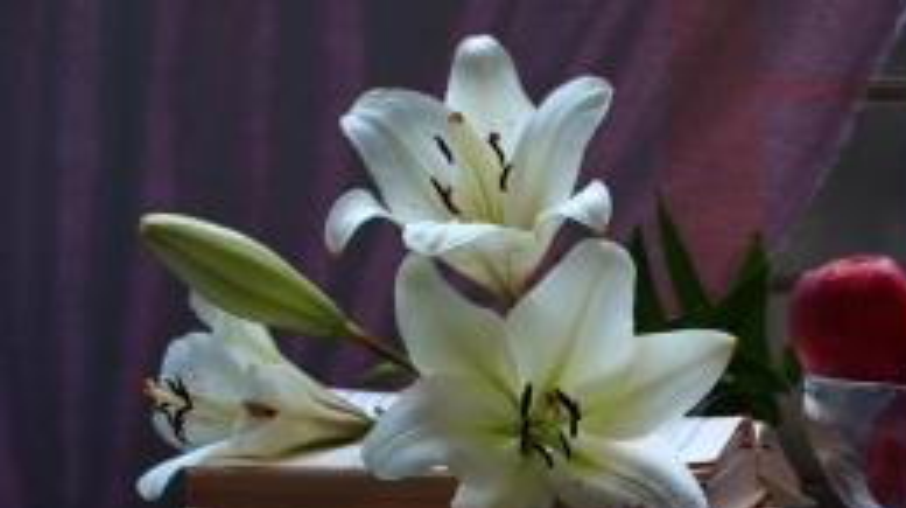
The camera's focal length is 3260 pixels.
Check: the white lily flower at <547, 404> nearer than 2m to camera? Reply YES or NO.
YES
Tell me the distance between the camera and the hardcover book at <425, 499>. A rough figure will do. Answer in a sentence.
The estimated depth of the hardcover book at <425, 499> from the camera is 1.2m.
Less than 2.1m between the lens and point <501, 173>? Reply YES or NO.
YES
is point <292, 488> closer than 2m to the camera
Reply YES or NO.
YES
Are the camera and point <610, 432> less than 0.54m apart? Reply YES or NO.
NO
depth of point <554, 187>
A rough figure will do. Answer in a sentence.
The estimated depth of point <554, 187> from the camera is 1.3m.
